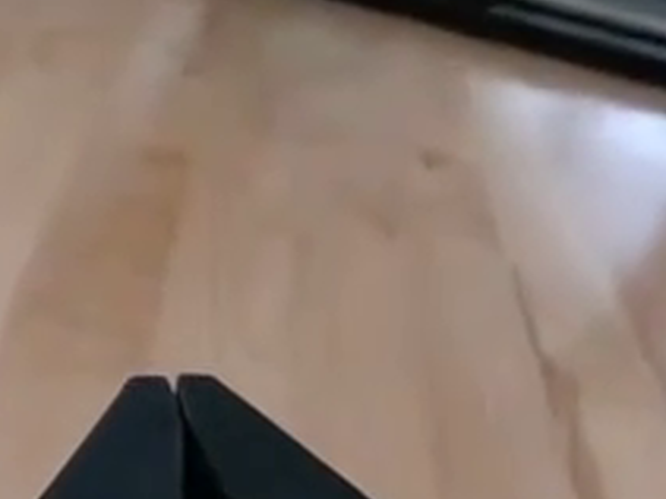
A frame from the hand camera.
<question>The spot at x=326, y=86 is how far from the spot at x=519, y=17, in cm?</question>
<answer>About 21.3 centimeters, straight-line.</answer>
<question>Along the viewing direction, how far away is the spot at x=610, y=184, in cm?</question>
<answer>It's roughly 57.0 centimeters from the lens.</answer>
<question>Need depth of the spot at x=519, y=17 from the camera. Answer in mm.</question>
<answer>Somewhere near 724 millimeters.</answer>
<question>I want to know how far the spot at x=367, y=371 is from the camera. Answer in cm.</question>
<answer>Around 35.8 centimeters.</answer>
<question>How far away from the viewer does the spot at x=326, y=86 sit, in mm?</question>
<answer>563 millimeters.</answer>
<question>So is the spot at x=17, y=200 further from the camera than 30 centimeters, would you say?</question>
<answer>Yes</answer>
